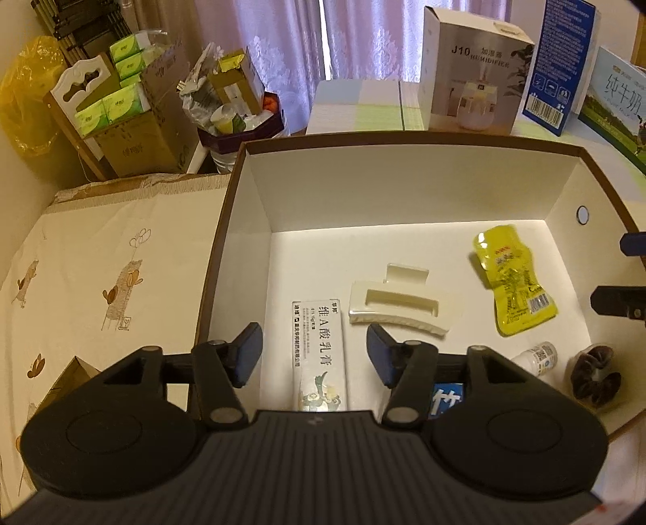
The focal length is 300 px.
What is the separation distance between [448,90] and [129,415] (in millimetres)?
417

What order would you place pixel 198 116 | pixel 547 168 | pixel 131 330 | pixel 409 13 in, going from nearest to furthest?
pixel 547 168, pixel 131 330, pixel 198 116, pixel 409 13

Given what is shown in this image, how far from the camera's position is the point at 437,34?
0.859 ft

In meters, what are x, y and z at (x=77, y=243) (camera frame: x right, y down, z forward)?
(-0.757, -0.038, 0.736)

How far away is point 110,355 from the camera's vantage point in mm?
522

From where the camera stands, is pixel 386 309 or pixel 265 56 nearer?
pixel 386 309

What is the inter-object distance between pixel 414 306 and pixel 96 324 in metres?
0.71

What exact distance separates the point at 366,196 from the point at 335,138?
67mm

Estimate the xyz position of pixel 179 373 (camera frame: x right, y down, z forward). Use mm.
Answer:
(-46, 39, 88)

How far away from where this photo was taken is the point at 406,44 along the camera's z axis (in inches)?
41.70

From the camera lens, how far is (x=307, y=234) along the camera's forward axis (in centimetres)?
30.0

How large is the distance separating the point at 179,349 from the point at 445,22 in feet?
2.20

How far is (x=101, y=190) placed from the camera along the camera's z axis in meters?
0.85

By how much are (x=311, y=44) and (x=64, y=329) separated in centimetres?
138.8

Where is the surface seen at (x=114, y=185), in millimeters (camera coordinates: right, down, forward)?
(-695, -241, 848)

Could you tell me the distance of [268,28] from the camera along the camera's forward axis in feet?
3.45

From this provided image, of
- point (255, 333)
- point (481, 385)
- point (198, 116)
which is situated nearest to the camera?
point (481, 385)

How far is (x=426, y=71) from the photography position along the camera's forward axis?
0.34m

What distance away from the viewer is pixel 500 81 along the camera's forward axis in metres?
0.28

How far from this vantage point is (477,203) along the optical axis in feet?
0.87

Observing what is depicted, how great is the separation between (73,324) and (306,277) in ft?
2.31

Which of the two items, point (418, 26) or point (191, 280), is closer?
point (191, 280)

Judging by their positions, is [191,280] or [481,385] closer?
[481,385]
